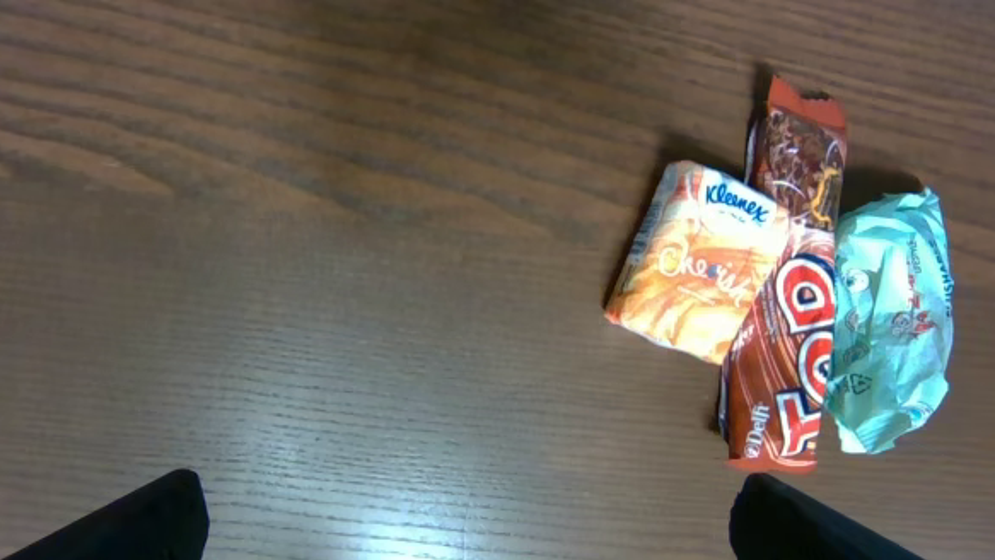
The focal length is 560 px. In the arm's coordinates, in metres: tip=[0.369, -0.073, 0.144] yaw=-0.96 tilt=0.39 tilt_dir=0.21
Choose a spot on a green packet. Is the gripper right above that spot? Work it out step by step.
Green packet: at (893, 282)
Going straight down, the gripper lands at: (409, 349)
Error right in the image ~ 0.207 m
Error up in the image ~ 0.032 m
Image right, in the arm's axes = (cos(yaw), sin(yaw)) = (cos(-0.96), sin(-0.96)) = (0.574, -0.819)
Image up, in the arm's axes = (-sin(yaw), cos(yaw)) = (0.819, 0.574)
Move = error right * image right + error up * image up = 0.207 * (0.574, -0.819) + 0.032 * (0.819, 0.574) = (0.145, -0.151) m
Goal = tip + move = (0.369, -0.073) + (0.145, -0.151) = (0.514, -0.224) m
Length of the move = sqrt(0.145**2 + (-0.151)**2) = 0.209 m
Lined up (within 0.02 m)? 0.209 >= 0.02, so no
